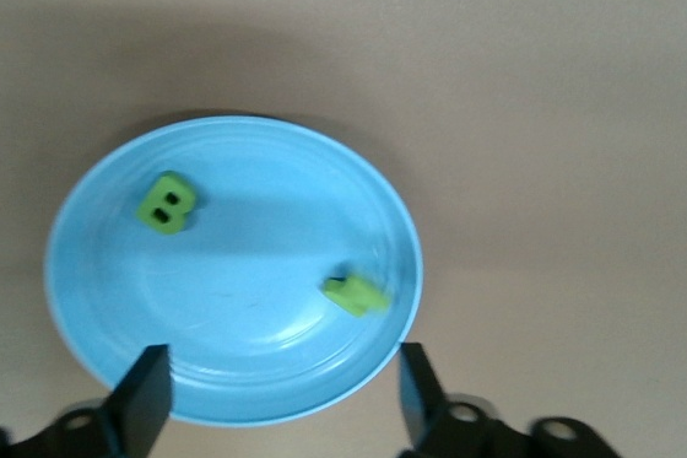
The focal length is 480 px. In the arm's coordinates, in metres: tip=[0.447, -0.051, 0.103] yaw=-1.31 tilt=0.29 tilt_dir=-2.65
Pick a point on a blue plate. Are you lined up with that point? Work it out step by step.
Blue plate: at (295, 213)
Going straight down, the gripper lands at: (280, 219)
Error right in the picture ≈ 0.008 m
Error up in the picture ≈ 0.004 m
Picture right, in the arm's axes = (cos(yaw), sin(yaw)) = (cos(-1.31), sin(-1.31)) = (0.258, -0.966)
Picture up, in the arm's axes = (-sin(yaw), cos(yaw)) = (0.966, 0.258)
Move = error right * picture right + error up * picture up = 0.008 * (0.258, -0.966) + 0.004 * (0.966, 0.258) = (0.006, -0.007) m
New position = tip + move = (0.447, -0.051) + (0.006, -0.007) = (0.453, -0.058) m
Distance to move = sqrt(0.006^2 + (-0.007)^2) = 0.009 m
Lined up (within 0.02 m)? 0.009 < 0.02, so yes
